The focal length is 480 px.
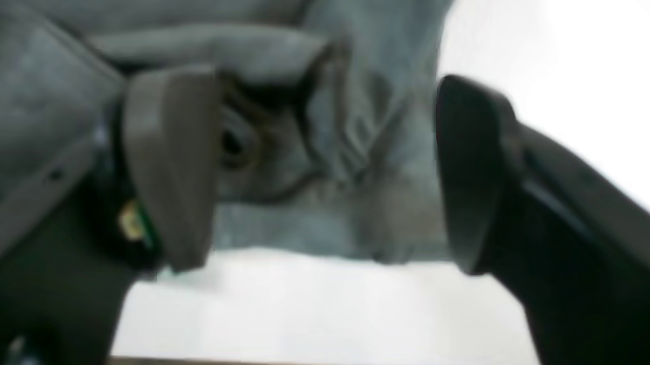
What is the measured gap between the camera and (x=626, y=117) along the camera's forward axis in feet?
0.572

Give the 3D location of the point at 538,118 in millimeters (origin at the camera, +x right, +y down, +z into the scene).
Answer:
(79, -24, 175)

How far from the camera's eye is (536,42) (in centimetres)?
16.5

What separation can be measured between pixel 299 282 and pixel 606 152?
0.424 ft

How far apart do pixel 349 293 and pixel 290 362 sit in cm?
4.3

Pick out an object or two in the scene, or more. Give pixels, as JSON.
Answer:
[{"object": "t-shirt", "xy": [29, 25]}]

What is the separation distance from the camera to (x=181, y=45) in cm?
14.0

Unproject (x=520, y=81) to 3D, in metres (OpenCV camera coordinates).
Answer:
(0.071, -0.037, 0.170)

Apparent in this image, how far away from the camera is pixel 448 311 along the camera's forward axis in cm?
20.3

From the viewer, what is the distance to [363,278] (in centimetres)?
19.8

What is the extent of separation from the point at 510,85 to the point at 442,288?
8.6cm

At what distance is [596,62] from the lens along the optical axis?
168mm

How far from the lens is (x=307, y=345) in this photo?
0.692 feet

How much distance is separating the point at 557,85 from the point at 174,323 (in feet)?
0.587

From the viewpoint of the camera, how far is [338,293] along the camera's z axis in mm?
201
